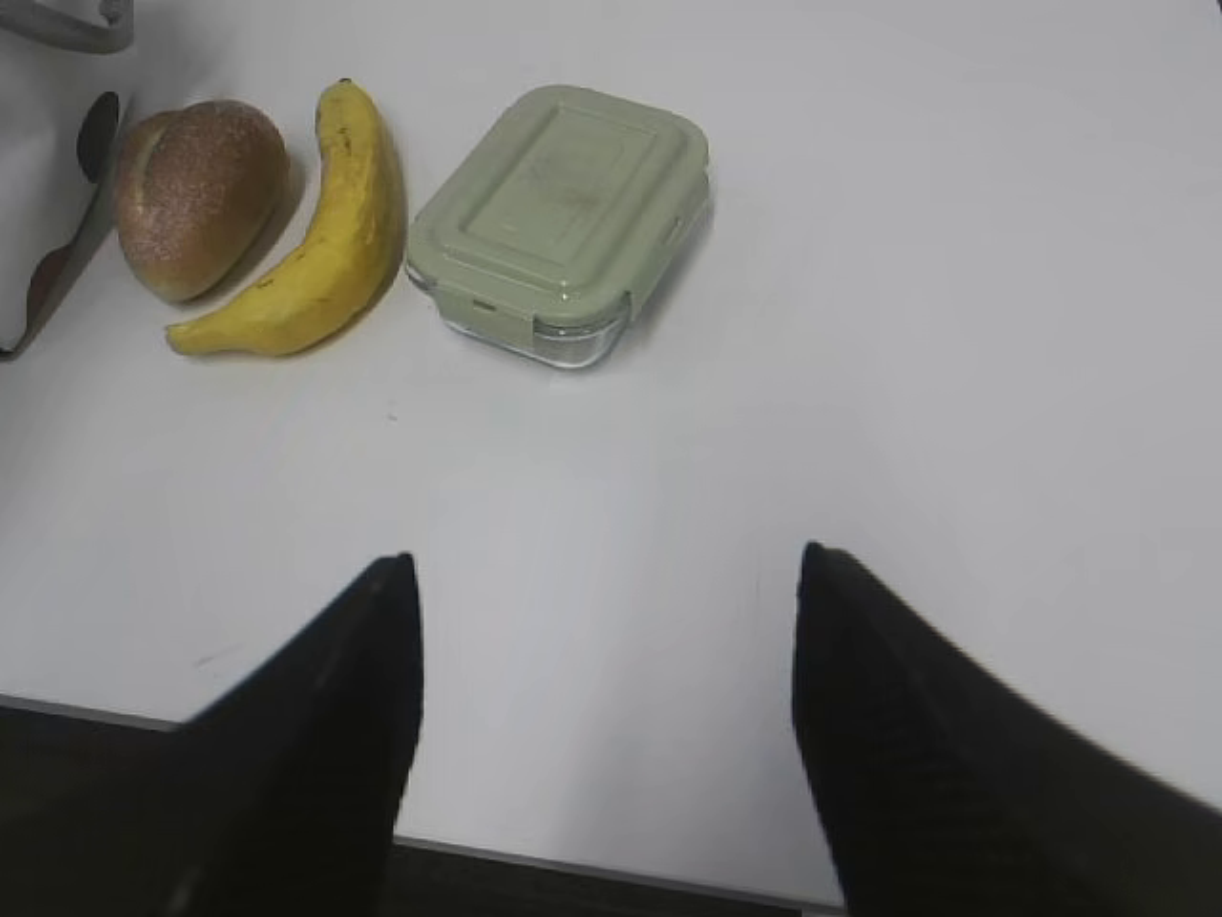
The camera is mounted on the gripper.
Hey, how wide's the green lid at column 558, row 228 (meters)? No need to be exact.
About 0.11 m.
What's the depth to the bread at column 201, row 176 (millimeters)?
About 428 mm.
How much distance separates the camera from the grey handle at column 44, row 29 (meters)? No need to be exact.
About 0.42 m.
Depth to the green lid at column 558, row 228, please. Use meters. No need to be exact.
About 0.40 m.
